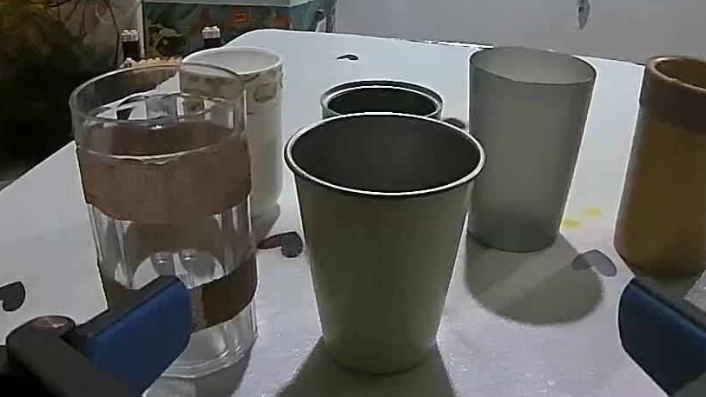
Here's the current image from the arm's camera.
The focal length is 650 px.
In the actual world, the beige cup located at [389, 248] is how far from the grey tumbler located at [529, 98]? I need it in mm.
139
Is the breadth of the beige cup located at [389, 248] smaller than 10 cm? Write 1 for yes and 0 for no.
1
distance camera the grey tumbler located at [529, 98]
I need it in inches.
13.7
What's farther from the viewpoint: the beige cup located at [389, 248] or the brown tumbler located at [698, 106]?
brown tumbler
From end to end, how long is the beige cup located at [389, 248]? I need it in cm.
11.6
